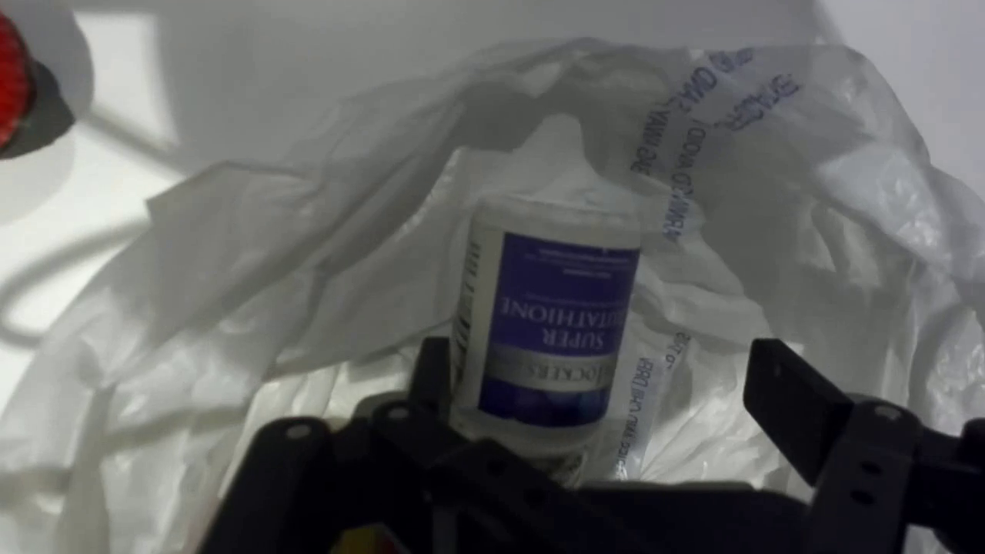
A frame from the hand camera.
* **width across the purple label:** 3.6 cm
